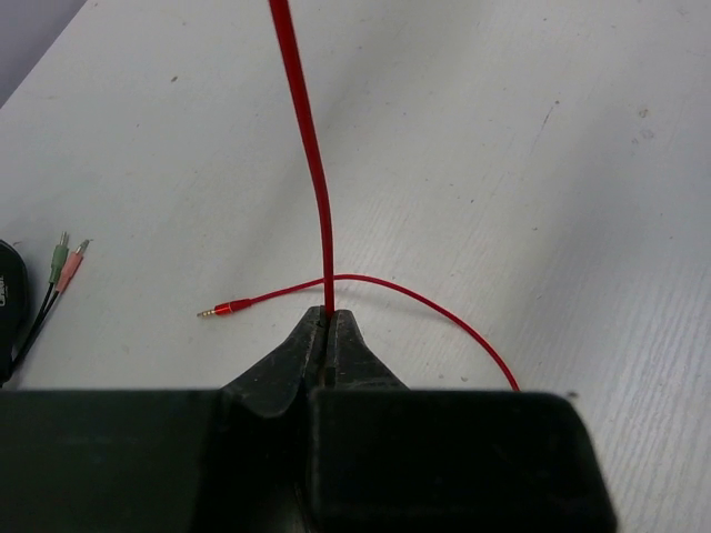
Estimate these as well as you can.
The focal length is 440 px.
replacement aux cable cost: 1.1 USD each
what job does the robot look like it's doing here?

It seems to be handling a red audio cable, maybe to move it or plug it in.

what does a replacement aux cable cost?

A replacement aux cable costs 1.1 USD.

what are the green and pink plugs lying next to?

a black object at the left edge

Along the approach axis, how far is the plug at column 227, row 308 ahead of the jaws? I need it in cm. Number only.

8.4

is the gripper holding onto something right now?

Yes, it has a red cable pinched between its fingertips.

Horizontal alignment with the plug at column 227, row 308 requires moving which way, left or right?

left

